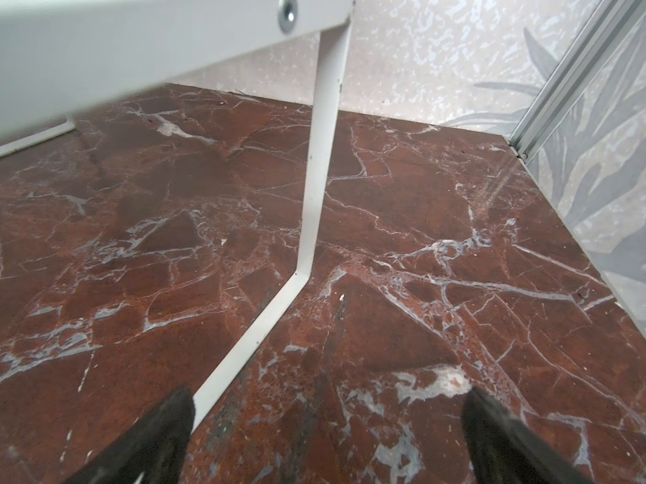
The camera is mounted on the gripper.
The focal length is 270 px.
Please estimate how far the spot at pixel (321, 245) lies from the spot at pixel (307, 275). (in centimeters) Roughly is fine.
The spot at pixel (321, 245) and the spot at pixel (307, 275) sit about 3 cm from each other.

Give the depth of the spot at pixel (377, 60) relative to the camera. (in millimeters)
From the viewpoint of this photo, the spot at pixel (377, 60) is 378 mm away.

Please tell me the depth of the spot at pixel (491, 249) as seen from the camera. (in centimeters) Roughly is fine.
The estimated depth of the spot at pixel (491, 249) from the camera is 25 cm.

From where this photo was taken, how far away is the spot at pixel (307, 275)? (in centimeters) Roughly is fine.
The range from the camera to the spot at pixel (307, 275) is 20 cm.

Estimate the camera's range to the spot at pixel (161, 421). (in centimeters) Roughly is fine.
In camera coordinates, the spot at pixel (161, 421) has a depth of 8 cm.

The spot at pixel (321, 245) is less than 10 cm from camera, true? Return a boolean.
false

